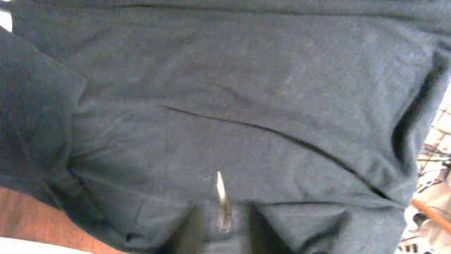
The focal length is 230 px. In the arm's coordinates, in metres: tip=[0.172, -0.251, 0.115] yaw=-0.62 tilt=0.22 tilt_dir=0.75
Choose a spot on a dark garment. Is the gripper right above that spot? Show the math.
Dark garment: at (279, 92)
Where the gripper would land: (218, 135)
Offset right in the image: about 0.057 m
Offset up in the image: about 0.041 m
Image right, in the arm's axes = (cos(yaw), sin(yaw)) = (cos(-0.62), sin(-0.62)) = (0.814, -0.581)
Image up, in the arm's axes = (-sin(yaw), cos(yaw)) = (0.581, 0.814)
Move = offset right * image right + offset up * image up = 0.057 * (0.814, -0.581) + 0.041 * (0.581, 0.814) = (0.070, 0.000) m
Goal = tip + move = (0.172, -0.251) + (0.070, 0.000) = (0.242, -0.251) m
Distance to move = sqrt(0.070^2 + 0.000^2) = 0.070 m
Lined up (within 0.02 m)? 0.070 >= 0.02, so no
